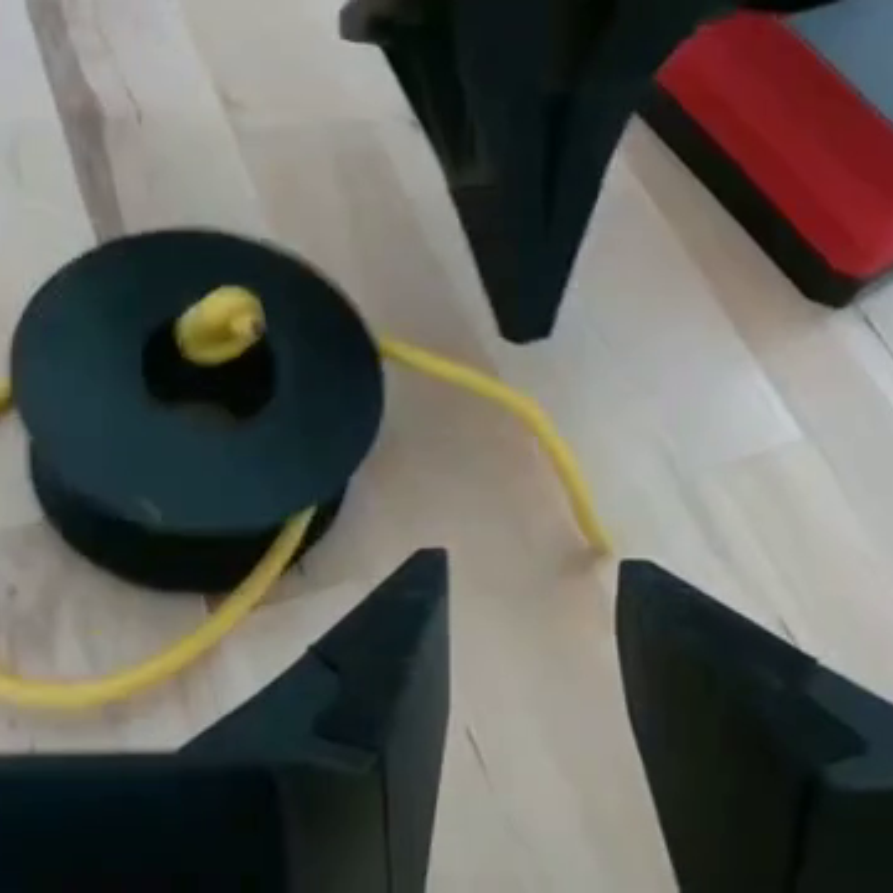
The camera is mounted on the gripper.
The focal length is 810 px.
gripper-frame up/down to the small black spool	up: 0.5 cm
remaining stroke from the gripper tips to the small black spool	3.9 cm
the small black spool sideways correction	left: 6.0 cm
